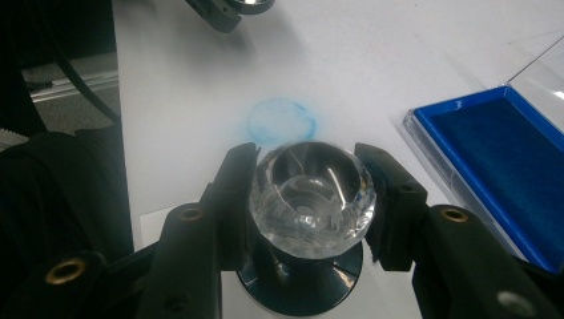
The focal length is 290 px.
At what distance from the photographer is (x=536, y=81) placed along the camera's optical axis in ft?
0.79

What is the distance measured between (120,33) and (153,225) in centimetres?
18.9

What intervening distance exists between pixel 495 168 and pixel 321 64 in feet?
0.48

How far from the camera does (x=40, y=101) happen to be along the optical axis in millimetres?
1062

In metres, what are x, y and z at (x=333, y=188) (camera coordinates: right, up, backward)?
(0.016, -0.009, -0.087)

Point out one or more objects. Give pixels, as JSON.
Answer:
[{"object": "clear faceted knob", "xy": [313, 200]}]

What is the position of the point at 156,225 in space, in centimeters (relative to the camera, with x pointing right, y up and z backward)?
(-7.1, -3.7, -16.3)

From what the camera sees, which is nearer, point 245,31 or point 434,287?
point 434,287

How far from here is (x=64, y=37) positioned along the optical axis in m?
1.13

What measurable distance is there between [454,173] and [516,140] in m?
0.05

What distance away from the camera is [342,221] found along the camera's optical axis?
3.20 inches

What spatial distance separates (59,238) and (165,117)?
0.358ft

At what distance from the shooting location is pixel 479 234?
6.3 centimetres

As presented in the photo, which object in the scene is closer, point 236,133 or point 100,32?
point 236,133

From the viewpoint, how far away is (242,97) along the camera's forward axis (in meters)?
0.22

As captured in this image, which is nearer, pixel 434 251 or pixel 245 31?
pixel 434 251

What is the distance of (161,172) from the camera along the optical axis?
0.595 ft

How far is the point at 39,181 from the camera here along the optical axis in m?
0.22
